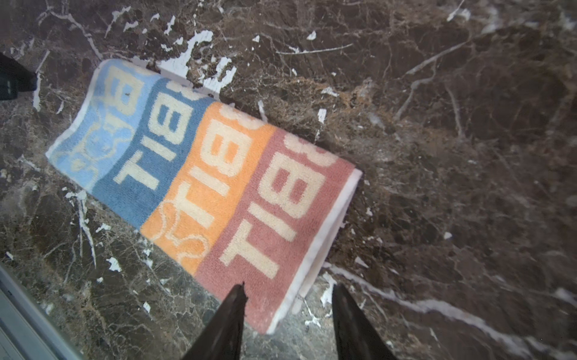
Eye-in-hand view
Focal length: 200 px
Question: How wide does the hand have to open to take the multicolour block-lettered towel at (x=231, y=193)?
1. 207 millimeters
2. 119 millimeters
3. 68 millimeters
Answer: 2

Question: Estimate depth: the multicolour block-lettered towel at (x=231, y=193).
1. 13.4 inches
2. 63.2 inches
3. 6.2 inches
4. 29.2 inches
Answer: 3

